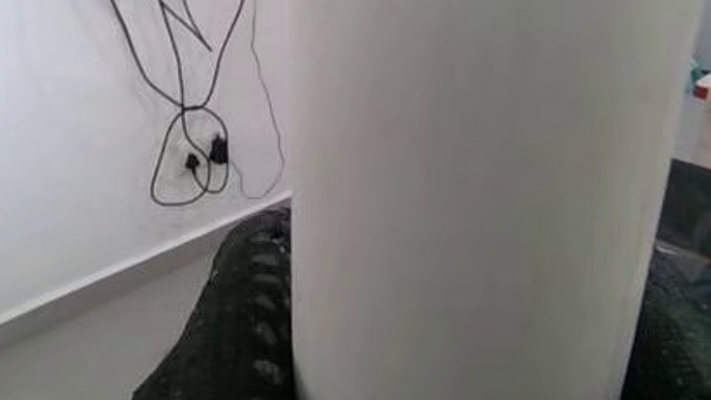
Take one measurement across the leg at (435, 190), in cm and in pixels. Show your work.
Real size ≈ 3.1 cm
Edges: (294, 190), (663, 190)
Size in the image = 663 − 294 = 369 px
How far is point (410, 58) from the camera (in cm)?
5.2
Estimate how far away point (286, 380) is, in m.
0.064
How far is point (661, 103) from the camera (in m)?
0.055
